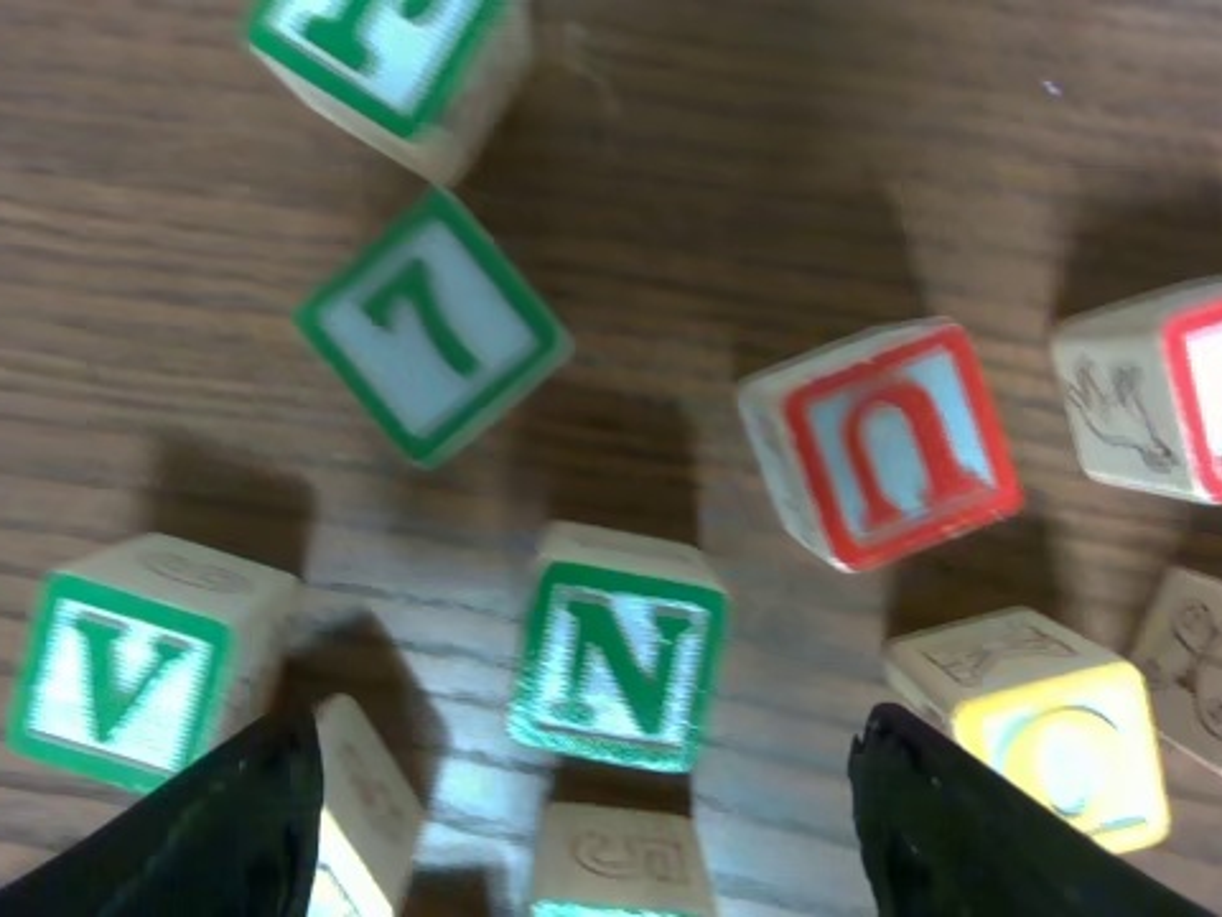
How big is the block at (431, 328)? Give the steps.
True size: about 3.0 cm
Edges: (367, 251), (501, 411)
Size in pixels = sqrt((501 - 367)^2 + (411 - 251)^2) = 209 px
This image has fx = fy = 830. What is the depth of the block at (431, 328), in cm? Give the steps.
Distance = focal length * true size / size in pixels = 830 * 3.0 / 209 = 11.9 cm
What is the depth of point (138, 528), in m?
0.15
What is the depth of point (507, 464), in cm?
15.2
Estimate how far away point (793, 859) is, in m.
0.16
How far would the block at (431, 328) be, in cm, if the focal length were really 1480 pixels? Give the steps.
Distance = focal length * true size / size in pixels = 1480 * 3.0 / 209 = 21.2 cm
